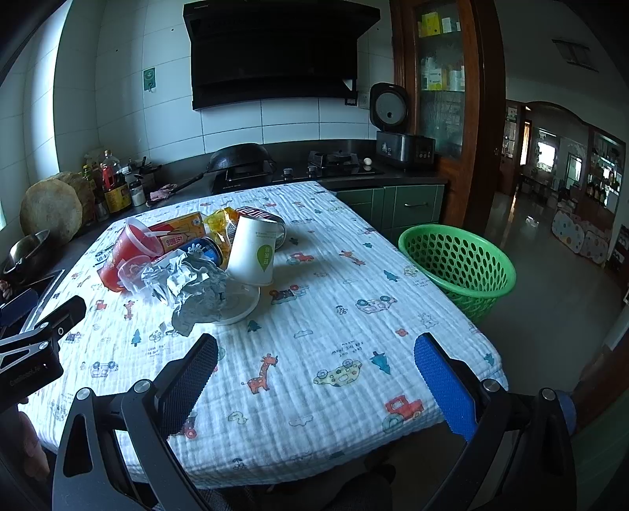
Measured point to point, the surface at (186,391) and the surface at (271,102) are 139.2 centimetres apart.
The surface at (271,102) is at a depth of 108.0 centimetres.
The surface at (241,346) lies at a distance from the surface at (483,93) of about 132.3 centimetres.
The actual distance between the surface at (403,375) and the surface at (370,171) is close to 100.8 centimetres.
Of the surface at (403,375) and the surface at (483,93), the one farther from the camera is the surface at (483,93).
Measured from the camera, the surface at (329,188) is 91.3 centimetres away.
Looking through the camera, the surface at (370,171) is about 103.8 centimetres away.
